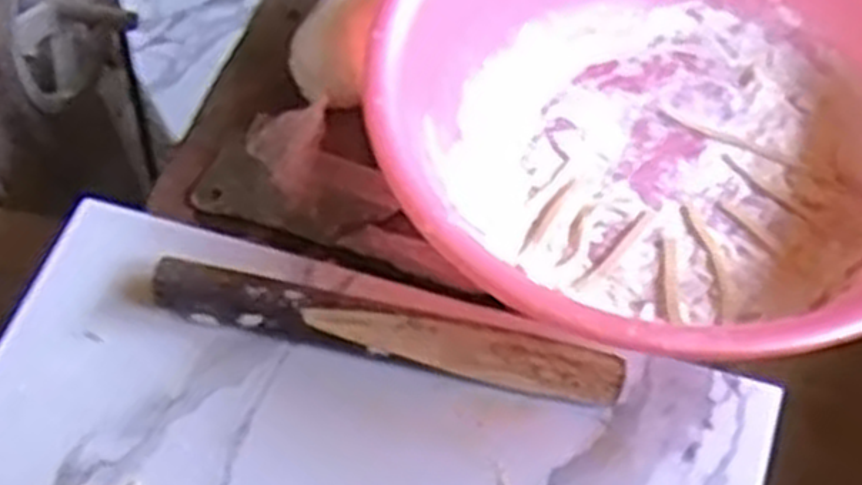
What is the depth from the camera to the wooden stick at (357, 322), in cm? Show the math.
Opposite edges: (151, 277), (625, 384)
Actual size across the view: about 31.2 cm
Size in pixels = sqrt((625 - 151)^2 + (384 - 277)^2) = 486 px
Focal length: about 1120 px
Depth = focal length * actual size / size in pixels = 1120 * 31.2 / 486 = 71.9 cm
